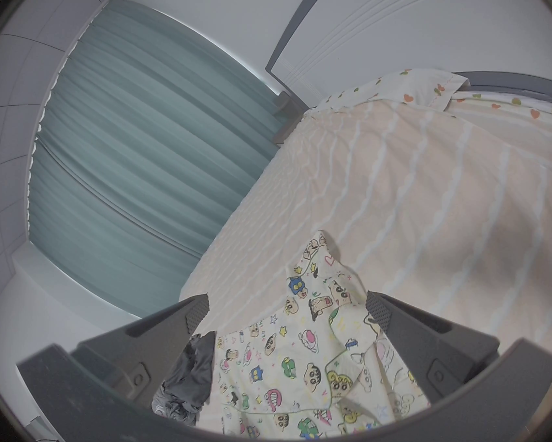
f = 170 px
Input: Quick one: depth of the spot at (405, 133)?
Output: ~24.4 centimeters
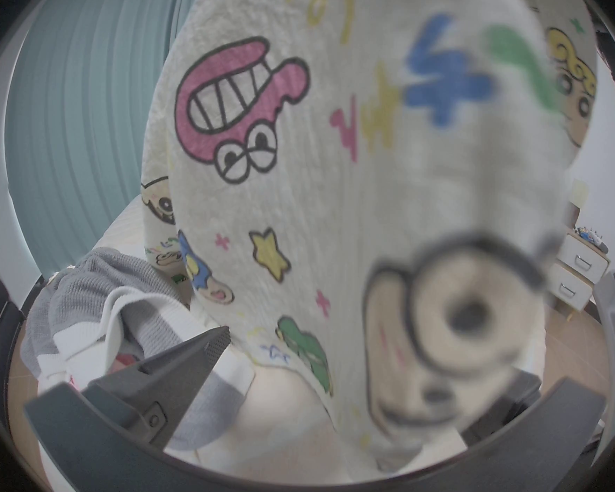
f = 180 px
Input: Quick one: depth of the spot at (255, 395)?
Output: ~12.8 centimeters
